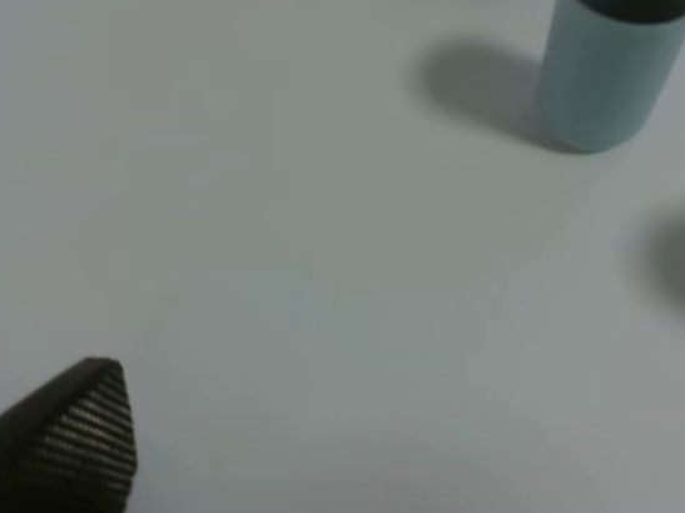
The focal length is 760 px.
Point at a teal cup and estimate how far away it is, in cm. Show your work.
Pixel: (620, 43)
Edges: (552, 15), (671, 69)
Apparent size = sqrt((671 - 552)^2 + (69 - 15)^2) = 131 px
Real size ≈ 6.7 cm
Distance from the camera = focal length * real size / apparent size = 760 * 6.7 / 131 = 38.9 cm
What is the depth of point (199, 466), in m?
0.344
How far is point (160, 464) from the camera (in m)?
0.344
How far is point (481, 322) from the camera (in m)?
0.383
